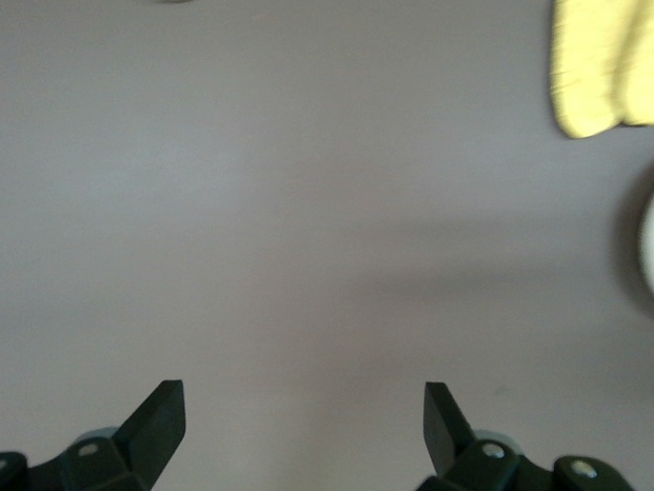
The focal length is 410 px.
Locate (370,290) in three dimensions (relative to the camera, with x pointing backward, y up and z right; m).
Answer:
(-0.628, -0.069, 0.066)

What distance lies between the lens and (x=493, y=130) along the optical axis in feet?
1.996

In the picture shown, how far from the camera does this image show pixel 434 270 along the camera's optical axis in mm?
630

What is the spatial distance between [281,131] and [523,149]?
36.4cm

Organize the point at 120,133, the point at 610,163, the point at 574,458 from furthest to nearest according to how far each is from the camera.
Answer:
the point at 610,163 > the point at 120,133 > the point at 574,458

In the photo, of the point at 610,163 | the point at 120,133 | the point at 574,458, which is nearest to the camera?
the point at 574,458

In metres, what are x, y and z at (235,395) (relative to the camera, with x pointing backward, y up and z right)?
(-0.638, -0.237, -0.145)

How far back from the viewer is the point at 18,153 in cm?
57.6

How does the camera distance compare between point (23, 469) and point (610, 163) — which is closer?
point (23, 469)

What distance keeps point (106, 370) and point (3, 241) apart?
23.9cm

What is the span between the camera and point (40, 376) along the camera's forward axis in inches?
24.35

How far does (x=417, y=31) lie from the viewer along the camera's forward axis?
58.5 cm

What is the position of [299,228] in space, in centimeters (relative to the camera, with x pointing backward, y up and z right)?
(-60.9, 2.6, -4.1)

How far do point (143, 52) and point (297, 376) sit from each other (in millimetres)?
524

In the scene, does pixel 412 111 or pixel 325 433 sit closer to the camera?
pixel 412 111

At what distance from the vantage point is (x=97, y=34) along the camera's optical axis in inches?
22.16

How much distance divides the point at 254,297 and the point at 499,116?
1.499 feet

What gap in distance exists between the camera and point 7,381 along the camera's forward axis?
61.7 cm

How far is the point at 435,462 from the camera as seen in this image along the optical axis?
135 millimetres

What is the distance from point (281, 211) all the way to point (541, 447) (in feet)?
1.933

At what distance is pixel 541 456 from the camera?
2.238 feet

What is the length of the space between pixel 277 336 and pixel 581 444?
0.552 metres

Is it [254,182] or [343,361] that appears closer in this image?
[254,182]
